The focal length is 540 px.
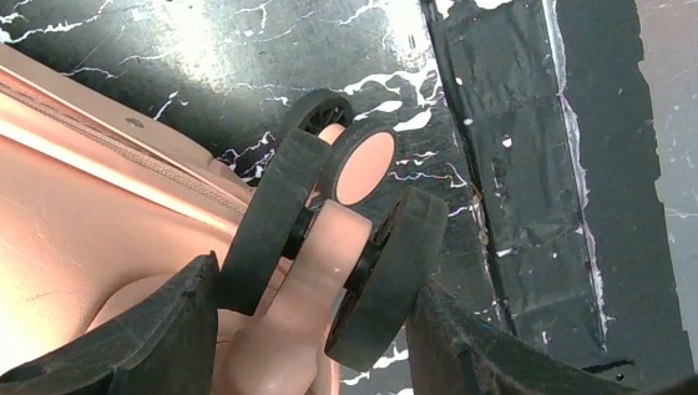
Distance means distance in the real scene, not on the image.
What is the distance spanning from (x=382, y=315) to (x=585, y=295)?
1.020 ft

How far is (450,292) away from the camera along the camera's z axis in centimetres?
38.0

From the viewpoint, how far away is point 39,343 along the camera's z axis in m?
0.157

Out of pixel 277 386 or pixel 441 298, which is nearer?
pixel 441 298

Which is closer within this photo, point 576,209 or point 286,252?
point 286,252

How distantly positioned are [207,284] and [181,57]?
0.231 m

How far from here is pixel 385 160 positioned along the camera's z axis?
32.7cm

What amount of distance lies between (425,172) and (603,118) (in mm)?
120

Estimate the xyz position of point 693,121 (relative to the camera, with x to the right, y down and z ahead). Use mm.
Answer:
(225, -50, 363)

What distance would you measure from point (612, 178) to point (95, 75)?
1.112 ft

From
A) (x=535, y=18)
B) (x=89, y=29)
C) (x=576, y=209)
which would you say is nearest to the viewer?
(x=89, y=29)

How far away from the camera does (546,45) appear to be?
342 mm

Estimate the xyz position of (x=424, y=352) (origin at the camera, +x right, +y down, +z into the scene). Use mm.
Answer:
(17, 35, 124)

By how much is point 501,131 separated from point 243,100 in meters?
0.166

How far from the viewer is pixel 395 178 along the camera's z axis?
0.355 m

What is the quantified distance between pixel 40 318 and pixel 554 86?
31.3 cm

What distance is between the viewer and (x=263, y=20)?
32.2 cm

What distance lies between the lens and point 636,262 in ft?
1.267

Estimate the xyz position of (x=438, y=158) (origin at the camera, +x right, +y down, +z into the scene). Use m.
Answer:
(0.057, -0.025, 0.354)

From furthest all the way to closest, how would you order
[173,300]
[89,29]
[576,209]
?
[576,209]
[89,29]
[173,300]

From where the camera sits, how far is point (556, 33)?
1.115ft

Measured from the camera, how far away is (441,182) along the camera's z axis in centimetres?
35.9

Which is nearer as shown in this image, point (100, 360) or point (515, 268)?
point (100, 360)
